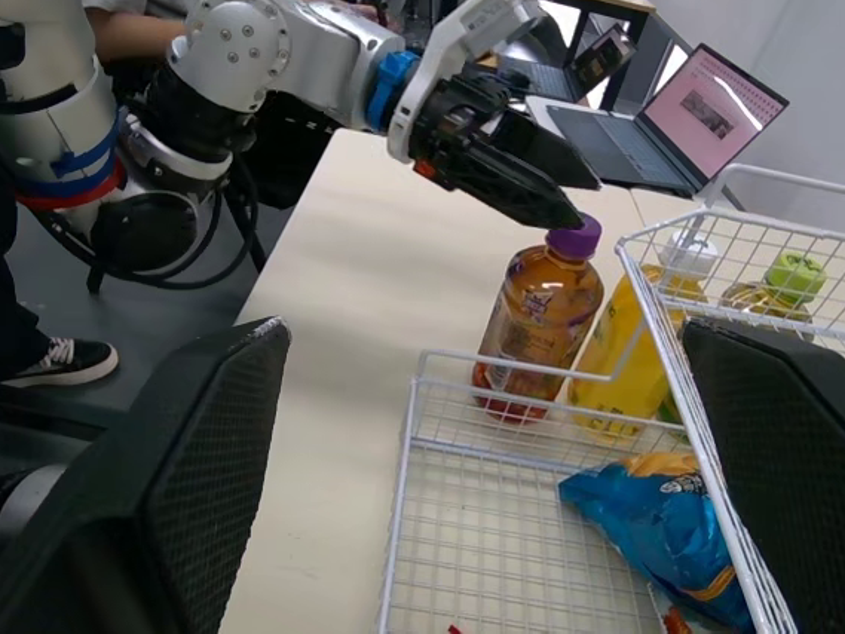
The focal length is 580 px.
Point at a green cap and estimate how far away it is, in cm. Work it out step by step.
Pixel: (801, 276)
Edges: (775, 262), (816, 294)
Size in the image = √((816 − 775)² + (294 − 262)²) = 52 px
Actual size ≈ 2.9 cm
Depth = focal length × actual size ÷ size in the image = 580 × 2.9 ÷ 52 = 32.3 cm
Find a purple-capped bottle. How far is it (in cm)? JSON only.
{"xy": [550, 299], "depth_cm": 34.0}
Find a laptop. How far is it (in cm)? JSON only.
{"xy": [712, 107], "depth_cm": 113.5}
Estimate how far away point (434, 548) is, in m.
0.316
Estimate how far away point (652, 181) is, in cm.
107.1
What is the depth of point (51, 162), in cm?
31.0
